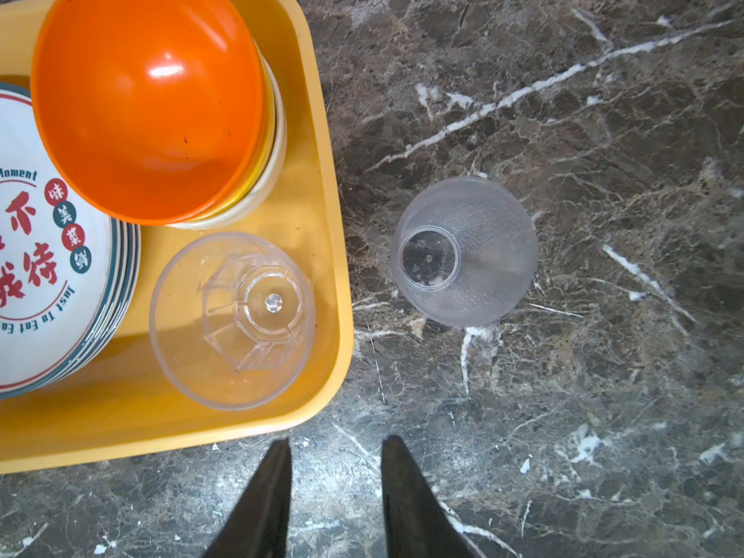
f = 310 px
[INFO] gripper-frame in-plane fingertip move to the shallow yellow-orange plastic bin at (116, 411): 155mm to the left, then 91mm down
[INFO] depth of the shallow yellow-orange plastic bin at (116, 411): 220mm
